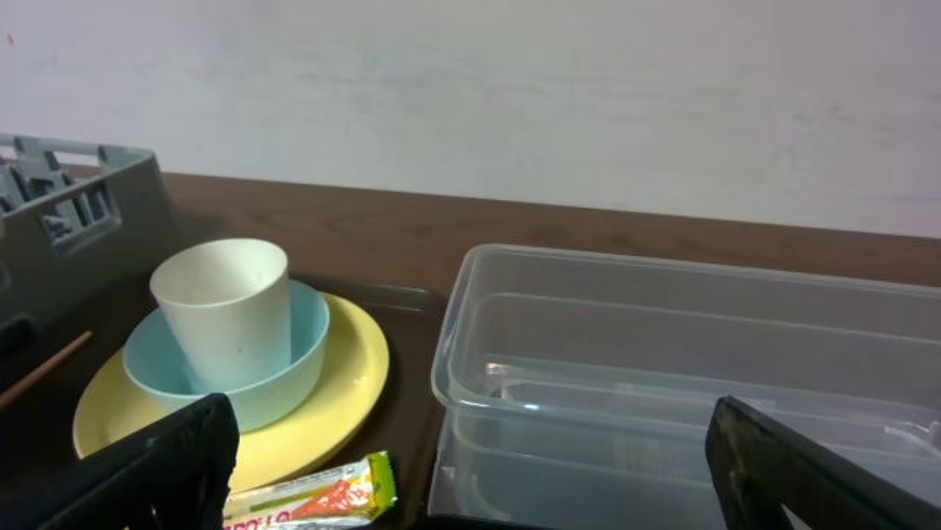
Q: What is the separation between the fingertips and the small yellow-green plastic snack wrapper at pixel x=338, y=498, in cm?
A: ~18.0 centimetres
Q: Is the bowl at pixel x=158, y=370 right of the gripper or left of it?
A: left
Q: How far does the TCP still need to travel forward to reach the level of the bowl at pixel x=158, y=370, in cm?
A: ~16.0 centimetres
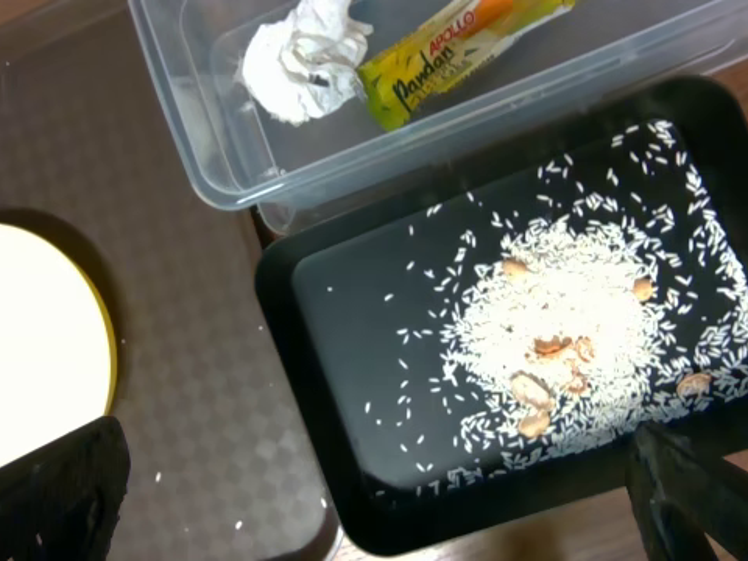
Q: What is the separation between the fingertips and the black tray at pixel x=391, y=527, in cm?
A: ~23.1 centimetres
